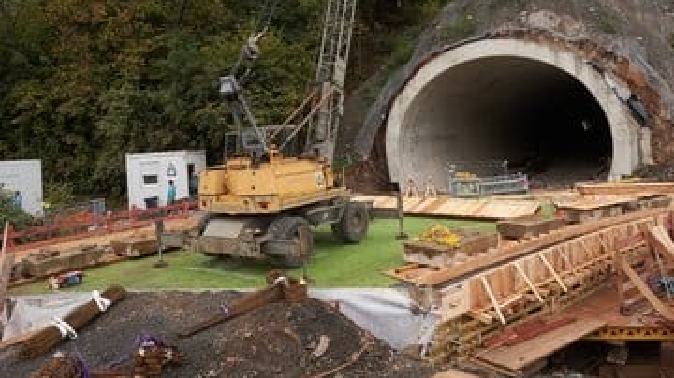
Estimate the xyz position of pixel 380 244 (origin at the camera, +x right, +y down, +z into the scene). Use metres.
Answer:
(0.87, 1.06, 11.21)

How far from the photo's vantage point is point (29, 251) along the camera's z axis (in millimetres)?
11494

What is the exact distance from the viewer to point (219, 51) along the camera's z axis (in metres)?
19.6

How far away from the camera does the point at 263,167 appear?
915 cm

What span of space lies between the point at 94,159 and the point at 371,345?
1618cm

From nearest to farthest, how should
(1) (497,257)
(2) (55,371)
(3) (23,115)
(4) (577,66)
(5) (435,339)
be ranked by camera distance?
1. (2) (55,371)
2. (5) (435,339)
3. (1) (497,257)
4. (4) (577,66)
5. (3) (23,115)

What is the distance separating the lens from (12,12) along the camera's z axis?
68.1ft

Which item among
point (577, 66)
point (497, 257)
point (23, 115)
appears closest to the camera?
point (497, 257)

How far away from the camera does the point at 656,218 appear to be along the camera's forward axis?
11.2m

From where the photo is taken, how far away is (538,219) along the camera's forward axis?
1110cm

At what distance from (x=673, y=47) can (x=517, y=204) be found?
10.0 meters

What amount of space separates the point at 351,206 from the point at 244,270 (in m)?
2.40

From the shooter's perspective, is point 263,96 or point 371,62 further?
point 371,62

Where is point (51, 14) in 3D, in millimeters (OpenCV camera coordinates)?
(-10037, -6193, 20194)

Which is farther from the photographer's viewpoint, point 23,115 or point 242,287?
point 23,115

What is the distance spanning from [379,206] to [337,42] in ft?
14.4

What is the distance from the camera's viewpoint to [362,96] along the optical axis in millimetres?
20992

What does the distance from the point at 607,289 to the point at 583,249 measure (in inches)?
39.4

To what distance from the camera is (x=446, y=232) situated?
9656 mm

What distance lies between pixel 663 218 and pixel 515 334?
5.09 meters

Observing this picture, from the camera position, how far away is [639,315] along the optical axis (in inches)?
345

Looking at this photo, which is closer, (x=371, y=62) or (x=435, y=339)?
(x=435, y=339)

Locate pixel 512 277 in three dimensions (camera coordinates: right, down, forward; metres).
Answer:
(2.60, 1.31, 8.49)
